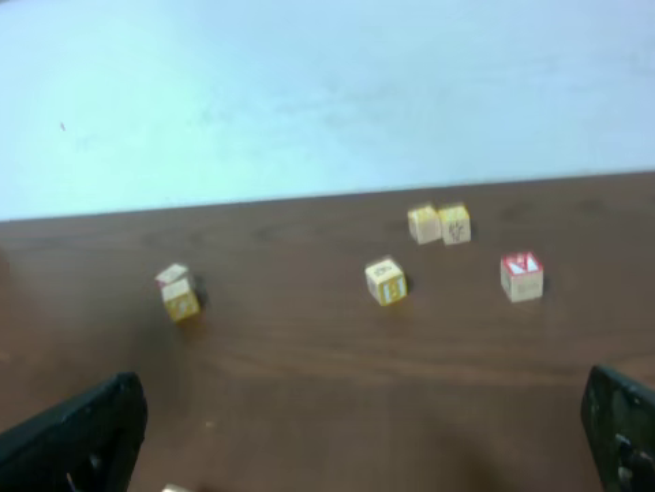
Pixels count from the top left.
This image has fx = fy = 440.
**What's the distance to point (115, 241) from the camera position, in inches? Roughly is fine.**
About 28 in.

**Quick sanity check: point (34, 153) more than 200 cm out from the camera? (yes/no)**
No.

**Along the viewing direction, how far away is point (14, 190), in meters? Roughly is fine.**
About 0.88 m.

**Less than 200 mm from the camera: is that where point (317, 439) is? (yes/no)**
No.

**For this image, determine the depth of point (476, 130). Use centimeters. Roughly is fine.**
About 56 cm.

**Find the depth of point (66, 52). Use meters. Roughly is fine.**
About 0.68 m.

